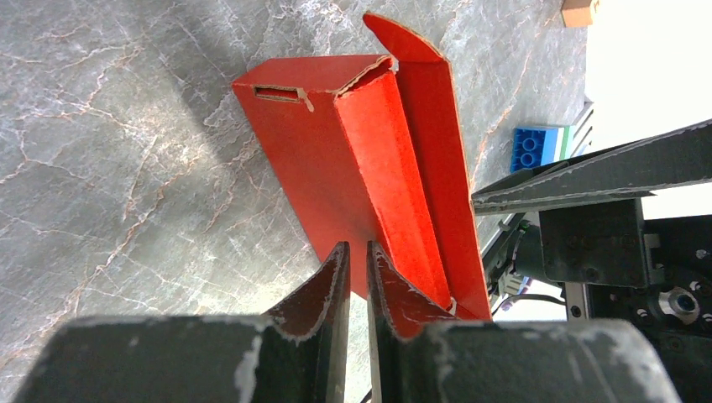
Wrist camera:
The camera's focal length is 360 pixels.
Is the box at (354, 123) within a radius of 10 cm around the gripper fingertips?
yes
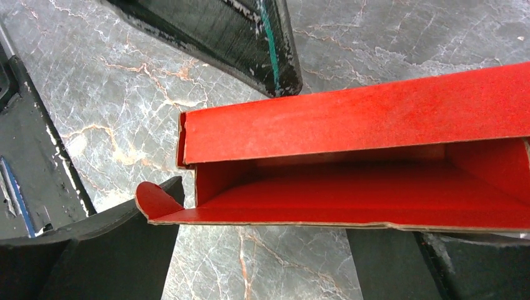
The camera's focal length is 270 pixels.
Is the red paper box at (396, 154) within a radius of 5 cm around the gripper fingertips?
no
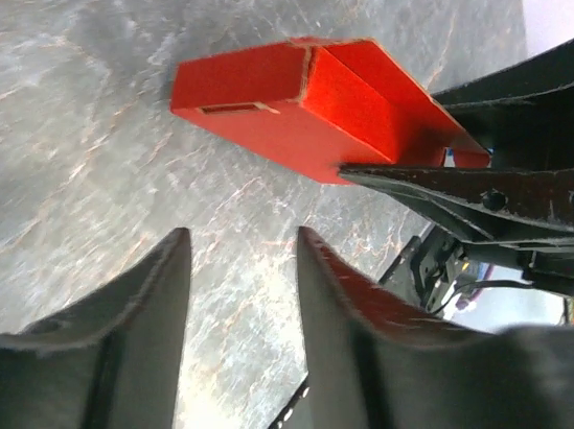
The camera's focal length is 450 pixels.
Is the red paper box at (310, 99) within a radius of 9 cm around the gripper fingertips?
yes
